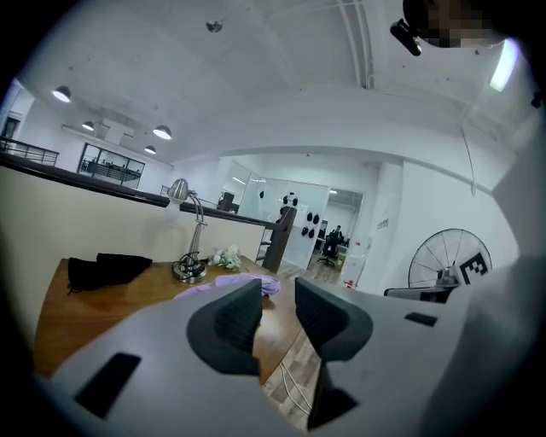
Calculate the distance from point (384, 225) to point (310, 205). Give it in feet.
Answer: 7.1 feet.
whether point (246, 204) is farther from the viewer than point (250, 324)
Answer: Yes.
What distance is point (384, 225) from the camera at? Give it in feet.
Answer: 4.9 feet.
